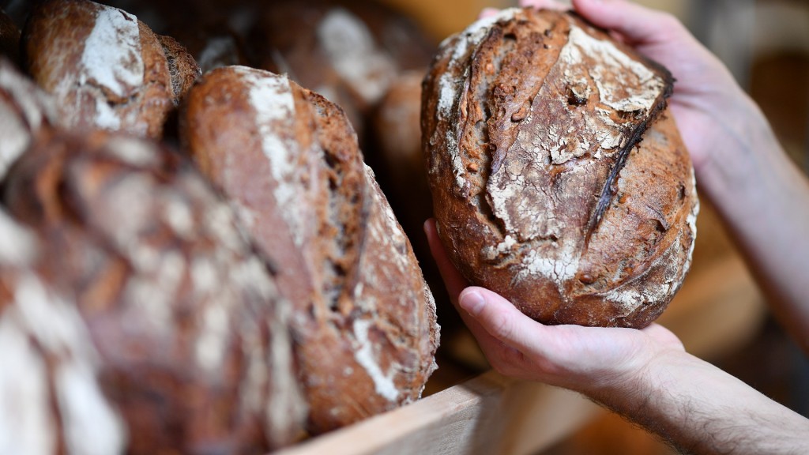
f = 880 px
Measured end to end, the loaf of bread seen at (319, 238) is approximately 9.1 in.
